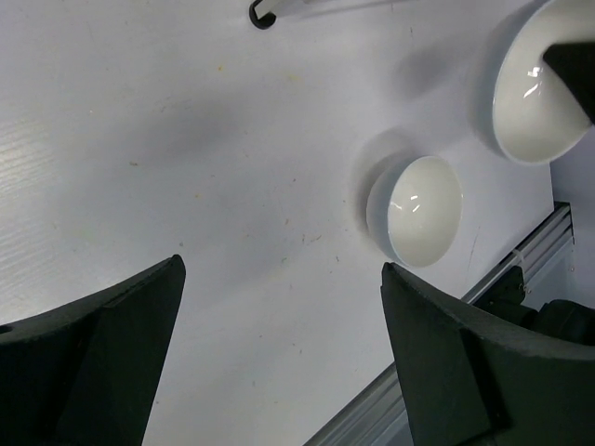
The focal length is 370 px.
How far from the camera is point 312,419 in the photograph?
420 millimetres

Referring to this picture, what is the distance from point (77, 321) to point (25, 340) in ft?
0.05

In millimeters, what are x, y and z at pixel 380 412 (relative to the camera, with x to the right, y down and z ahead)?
(112, 247, 478)

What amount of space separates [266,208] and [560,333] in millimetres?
403

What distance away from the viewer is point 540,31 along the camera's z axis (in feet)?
0.91

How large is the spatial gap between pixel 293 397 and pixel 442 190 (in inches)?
11.13

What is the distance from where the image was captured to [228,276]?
13.27 inches

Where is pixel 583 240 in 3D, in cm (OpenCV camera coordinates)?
(54.8, 2.8, 68.6)

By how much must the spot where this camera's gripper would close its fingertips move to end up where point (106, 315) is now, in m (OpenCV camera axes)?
(-0.041, 0.005, -0.059)

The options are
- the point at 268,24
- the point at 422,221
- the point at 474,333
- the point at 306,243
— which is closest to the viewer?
the point at 474,333

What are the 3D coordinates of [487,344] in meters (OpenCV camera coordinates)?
(0.036, 0.023, 0.068)

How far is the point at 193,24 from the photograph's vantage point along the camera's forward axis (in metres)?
0.29

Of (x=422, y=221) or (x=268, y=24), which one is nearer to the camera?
(x=268, y=24)

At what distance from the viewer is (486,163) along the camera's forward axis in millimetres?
524

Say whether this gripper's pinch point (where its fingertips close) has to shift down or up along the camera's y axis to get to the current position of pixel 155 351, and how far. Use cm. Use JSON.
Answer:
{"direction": "down", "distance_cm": 2.5}

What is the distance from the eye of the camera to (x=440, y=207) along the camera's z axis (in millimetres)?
412

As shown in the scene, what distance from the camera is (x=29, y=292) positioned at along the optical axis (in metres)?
0.26

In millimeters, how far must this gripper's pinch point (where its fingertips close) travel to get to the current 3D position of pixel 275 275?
218

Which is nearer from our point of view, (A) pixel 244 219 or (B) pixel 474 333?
(B) pixel 474 333

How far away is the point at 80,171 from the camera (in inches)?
10.36

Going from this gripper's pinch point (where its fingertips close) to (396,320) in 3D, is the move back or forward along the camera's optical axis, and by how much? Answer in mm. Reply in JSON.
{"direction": "back", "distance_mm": 23}

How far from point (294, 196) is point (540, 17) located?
0.24 m

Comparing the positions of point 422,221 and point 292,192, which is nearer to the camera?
point 292,192

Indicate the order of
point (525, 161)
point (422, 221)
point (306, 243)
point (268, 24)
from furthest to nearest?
point (422, 221)
point (306, 243)
point (268, 24)
point (525, 161)

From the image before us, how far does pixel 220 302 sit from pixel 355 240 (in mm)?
166

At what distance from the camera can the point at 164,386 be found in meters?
0.32

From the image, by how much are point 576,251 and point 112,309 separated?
0.86 m
